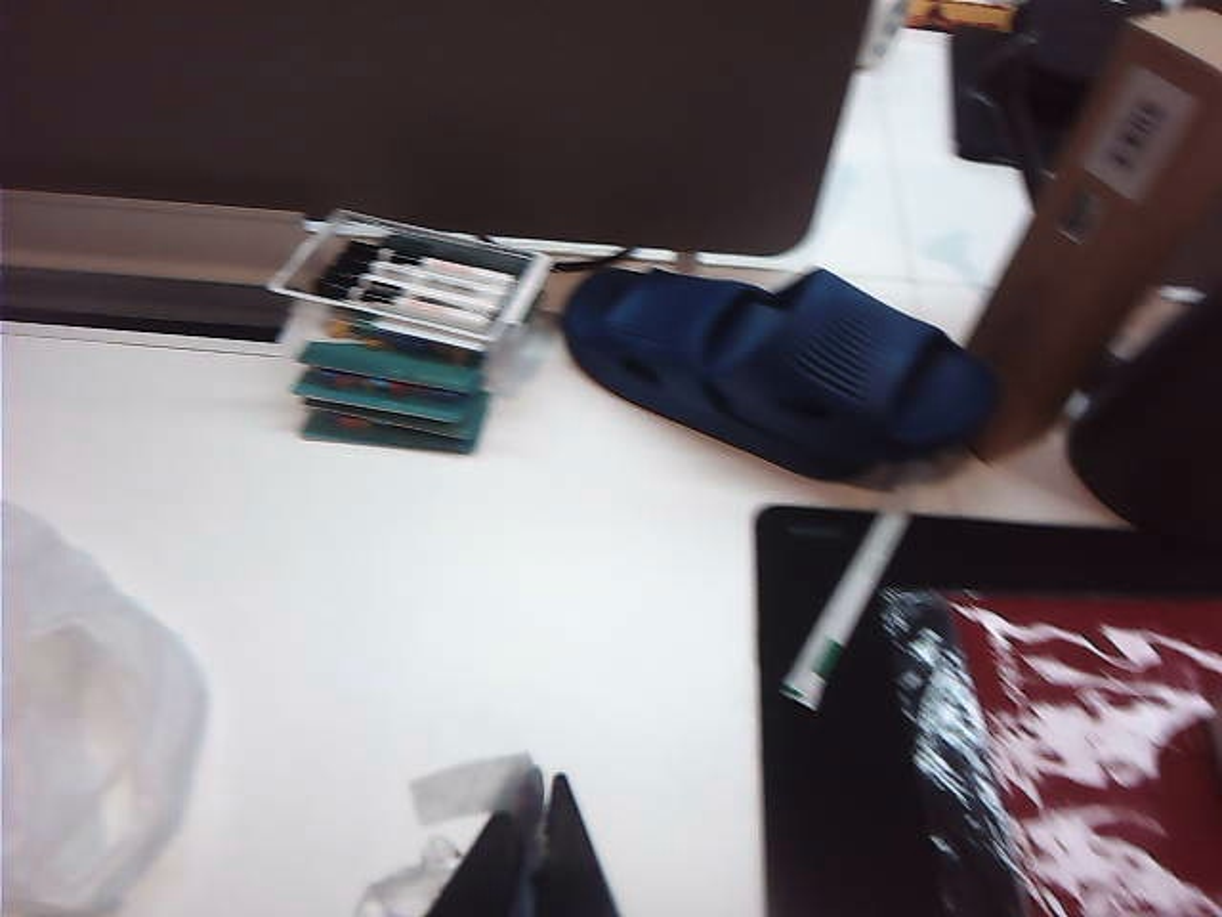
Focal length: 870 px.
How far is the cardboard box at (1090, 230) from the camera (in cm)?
50.9
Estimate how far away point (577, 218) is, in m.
0.729
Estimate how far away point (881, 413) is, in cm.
55.4
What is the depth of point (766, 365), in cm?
57.2
